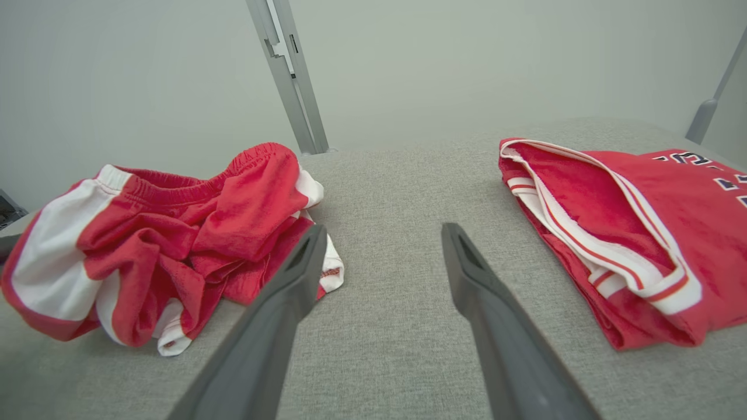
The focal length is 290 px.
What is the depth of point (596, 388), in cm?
14.8
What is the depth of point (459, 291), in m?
0.086
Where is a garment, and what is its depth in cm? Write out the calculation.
Position in the image: (152, 242)
Opposite edges: (108, 165), (213, 311)
Size in pixels = √((213 − 108)² + (311 − 165)²) = 180 px
True size ≈ 12.3 cm
Distance = focal length × true size / size in pixels = 290 × 12.3 / 180 = 19.8 cm
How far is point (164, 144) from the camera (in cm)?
75.5
